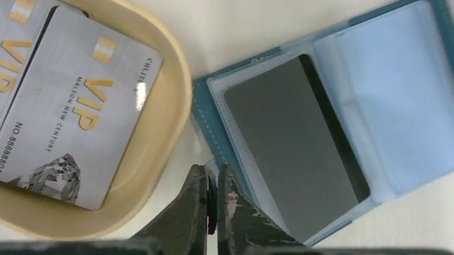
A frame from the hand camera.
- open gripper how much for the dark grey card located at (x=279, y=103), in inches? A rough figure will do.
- I'd say 2 in.
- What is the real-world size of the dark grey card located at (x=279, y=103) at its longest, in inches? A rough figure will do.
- It comes to about 3 in.
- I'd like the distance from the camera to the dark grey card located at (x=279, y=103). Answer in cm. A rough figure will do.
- Roughly 19 cm from the viewpoint.
